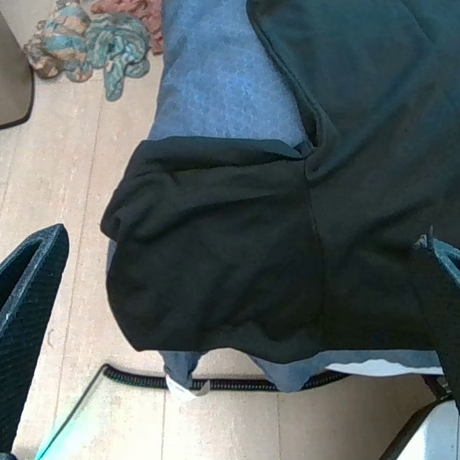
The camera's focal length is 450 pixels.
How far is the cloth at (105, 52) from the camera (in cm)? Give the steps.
Real size ~ 31.9 cm
Endpoints: (36, 29), (149, 68)
Size in the image = sqrt((149 - 36)**2 + (68 - 29)**2) = 120 px
Distance from the camera = focal length * real size / size in the image = 450 * 31.9 / 120 = 119.6 cm
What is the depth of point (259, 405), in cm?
85.3
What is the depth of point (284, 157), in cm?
29.6
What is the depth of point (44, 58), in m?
1.18
